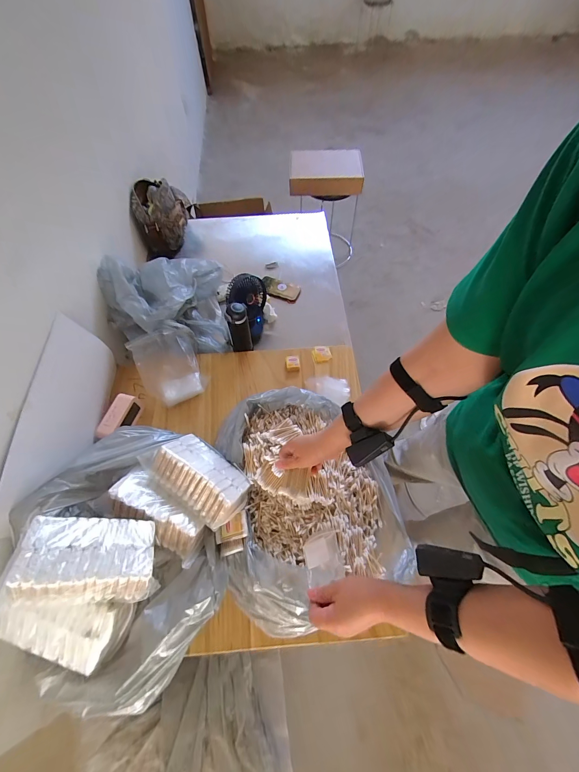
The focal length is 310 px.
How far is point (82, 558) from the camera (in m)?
0.508
